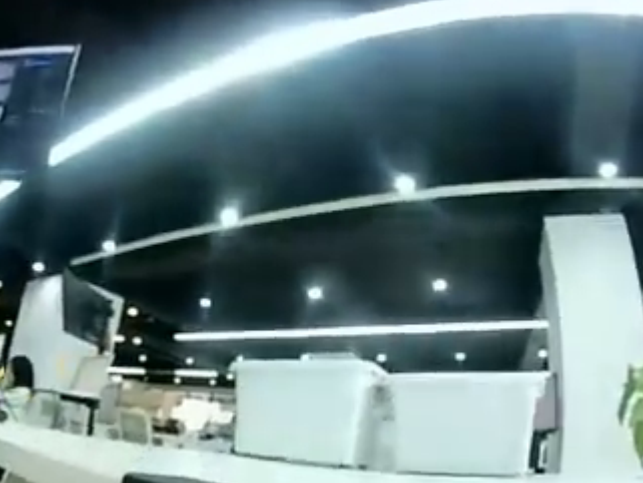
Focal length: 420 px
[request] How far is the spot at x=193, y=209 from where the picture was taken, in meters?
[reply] ~3.842 meters
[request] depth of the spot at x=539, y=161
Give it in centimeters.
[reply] ~294.5 centimeters
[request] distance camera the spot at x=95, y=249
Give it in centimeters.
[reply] ~446.3 centimeters
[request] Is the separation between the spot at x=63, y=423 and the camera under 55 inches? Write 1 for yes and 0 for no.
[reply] 0
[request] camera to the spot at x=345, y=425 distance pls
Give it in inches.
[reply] ~39.2 inches
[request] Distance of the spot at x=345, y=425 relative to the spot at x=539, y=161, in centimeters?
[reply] ~278.5 centimeters
